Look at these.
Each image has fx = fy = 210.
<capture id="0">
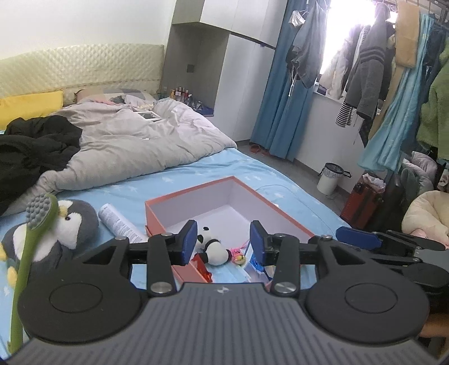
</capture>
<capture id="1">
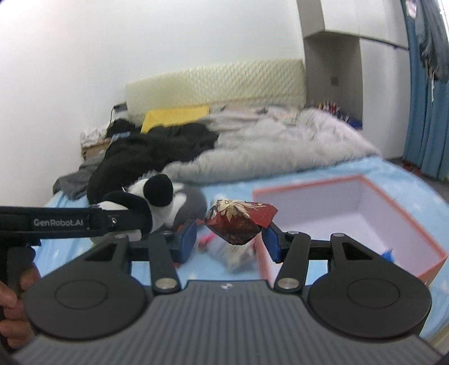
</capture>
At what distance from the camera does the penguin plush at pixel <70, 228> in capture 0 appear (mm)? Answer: It's 389 millimetres away.
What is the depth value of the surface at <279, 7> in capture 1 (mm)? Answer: About 1570 millimetres from the camera.
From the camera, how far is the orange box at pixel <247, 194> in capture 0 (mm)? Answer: Depth: 648 millimetres.
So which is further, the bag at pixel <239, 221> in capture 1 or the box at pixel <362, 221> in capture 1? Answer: The box.
